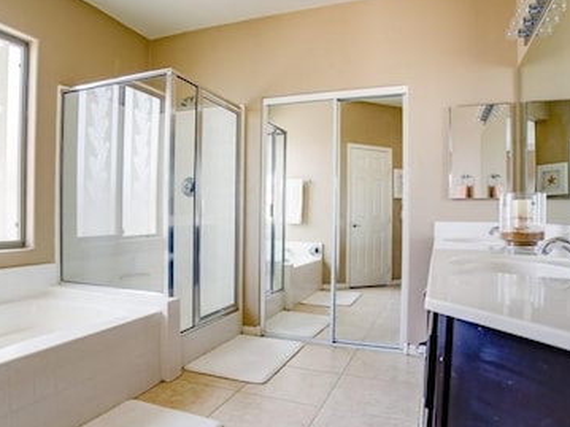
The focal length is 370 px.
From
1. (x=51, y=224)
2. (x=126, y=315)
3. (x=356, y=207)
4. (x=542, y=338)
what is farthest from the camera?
(x=356, y=207)

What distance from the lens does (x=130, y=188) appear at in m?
3.00

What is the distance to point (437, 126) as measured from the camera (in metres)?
2.84

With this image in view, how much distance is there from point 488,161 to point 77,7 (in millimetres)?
3352

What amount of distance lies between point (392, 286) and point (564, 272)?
2954mm

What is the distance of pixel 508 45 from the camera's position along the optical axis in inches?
107

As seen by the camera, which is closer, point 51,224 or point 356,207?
point 51,224

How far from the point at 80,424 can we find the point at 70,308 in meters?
1.03

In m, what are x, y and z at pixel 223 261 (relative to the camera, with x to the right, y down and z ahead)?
(-0.56, 0.42, 3.29)

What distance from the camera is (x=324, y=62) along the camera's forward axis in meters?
3.16

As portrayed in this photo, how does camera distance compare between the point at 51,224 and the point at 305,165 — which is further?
the point at 305,165

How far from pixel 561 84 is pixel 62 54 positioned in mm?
3268

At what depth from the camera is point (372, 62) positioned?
3026 mm

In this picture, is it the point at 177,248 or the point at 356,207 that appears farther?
the point at 356,207

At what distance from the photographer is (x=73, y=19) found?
2.93 m

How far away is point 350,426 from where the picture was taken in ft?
6.12

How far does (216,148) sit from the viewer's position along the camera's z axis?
3192 millimetres

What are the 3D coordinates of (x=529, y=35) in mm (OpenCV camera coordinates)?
(1395, -1018, 2211)

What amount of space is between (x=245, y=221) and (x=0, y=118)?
6.39 ft

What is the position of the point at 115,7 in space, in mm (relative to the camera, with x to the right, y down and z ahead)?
(-1434, -1727, 3127)

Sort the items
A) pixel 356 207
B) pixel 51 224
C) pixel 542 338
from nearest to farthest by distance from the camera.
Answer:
pixel 542 338
pixel 51 224
pixel 356 207

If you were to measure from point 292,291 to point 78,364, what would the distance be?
2486 mm

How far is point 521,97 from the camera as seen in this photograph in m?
2.55
